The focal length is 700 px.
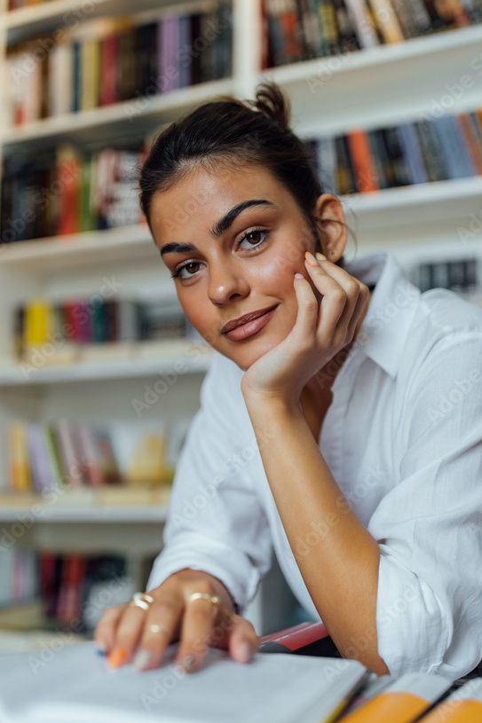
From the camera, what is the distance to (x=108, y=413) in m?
2.34

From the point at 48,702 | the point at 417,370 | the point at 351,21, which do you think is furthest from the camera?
the point at 351,21

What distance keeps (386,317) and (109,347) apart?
4.02ft

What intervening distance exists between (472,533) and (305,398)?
0.43 meters

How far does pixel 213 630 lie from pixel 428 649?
0.21 meters

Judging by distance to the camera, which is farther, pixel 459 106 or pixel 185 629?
pixel 459 106

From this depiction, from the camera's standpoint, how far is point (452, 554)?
2.22 ft

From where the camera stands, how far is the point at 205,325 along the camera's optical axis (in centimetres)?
98

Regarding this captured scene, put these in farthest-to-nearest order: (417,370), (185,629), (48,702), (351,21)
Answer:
1. (351,21)
2. (417,370)
3. (185,629)
4. (48,702)

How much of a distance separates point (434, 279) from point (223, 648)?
1.32 meters

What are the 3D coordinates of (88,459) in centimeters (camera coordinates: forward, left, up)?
(211, 46, -30)

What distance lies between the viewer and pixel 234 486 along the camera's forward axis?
1.07 meters

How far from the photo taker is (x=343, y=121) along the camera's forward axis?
2063 mm

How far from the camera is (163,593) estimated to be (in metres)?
0.64

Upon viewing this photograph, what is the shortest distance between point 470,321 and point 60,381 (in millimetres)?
1698

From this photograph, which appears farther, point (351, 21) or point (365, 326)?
point (351, 21)

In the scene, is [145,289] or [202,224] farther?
[145,289]

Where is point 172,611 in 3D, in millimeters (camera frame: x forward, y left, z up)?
(579, 57, -208)

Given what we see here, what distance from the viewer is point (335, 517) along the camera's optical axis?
2.25 feet

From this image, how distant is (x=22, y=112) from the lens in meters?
2.30

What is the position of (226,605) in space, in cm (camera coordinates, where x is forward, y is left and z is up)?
(90, 2, -32)

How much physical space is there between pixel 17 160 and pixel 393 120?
48.0 inches

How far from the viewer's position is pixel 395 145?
5.78ft
